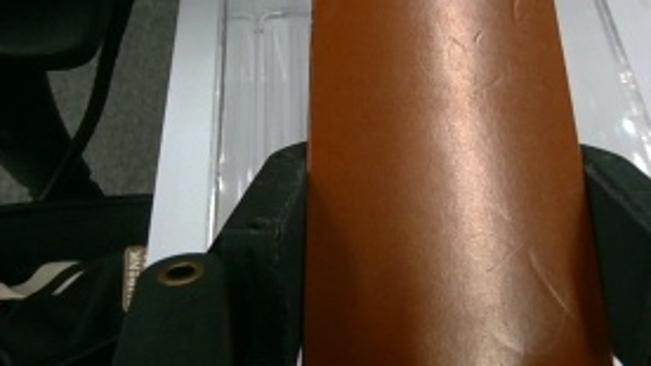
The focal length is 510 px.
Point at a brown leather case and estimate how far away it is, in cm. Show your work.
Location: (446, 159)
Endpoints: (310, 148), (579, 148)
Size in the image = 579 - 310 = 269 px
True size ~ 4.7 cm
Depth = focal length * true size / size in the image = 510 * 4.7 / 269 = 8.9 cm
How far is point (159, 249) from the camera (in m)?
0.229
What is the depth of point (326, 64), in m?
0.095
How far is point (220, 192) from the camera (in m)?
0.243
